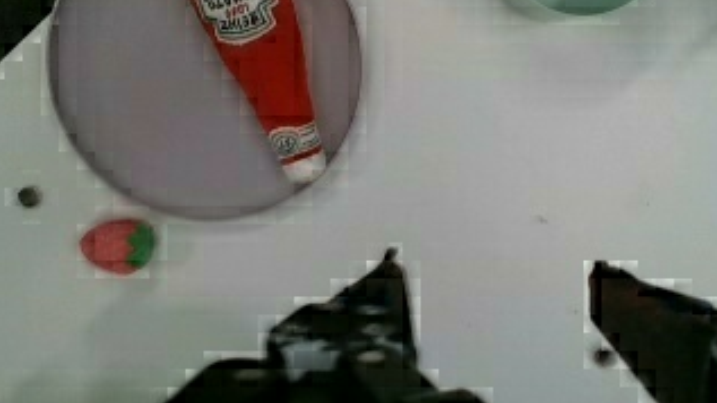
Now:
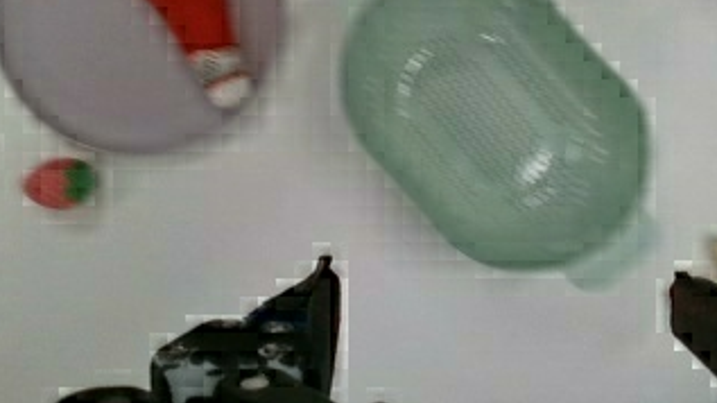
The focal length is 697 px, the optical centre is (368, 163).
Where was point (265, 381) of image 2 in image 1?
on the gripper
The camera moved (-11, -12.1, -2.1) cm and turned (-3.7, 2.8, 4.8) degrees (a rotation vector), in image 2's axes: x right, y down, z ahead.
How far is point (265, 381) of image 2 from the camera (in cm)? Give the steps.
In image 1: it moves with the camera, so can't triangulate
Depth by eye ≈ 10.1 cm
